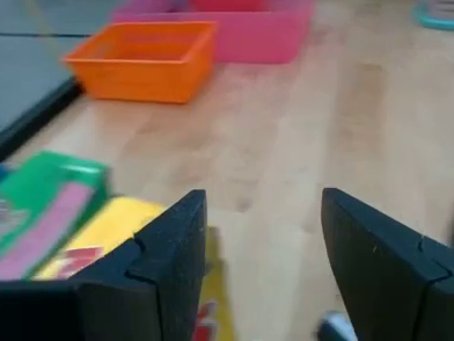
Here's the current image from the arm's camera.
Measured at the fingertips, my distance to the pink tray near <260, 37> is 0.368 m.
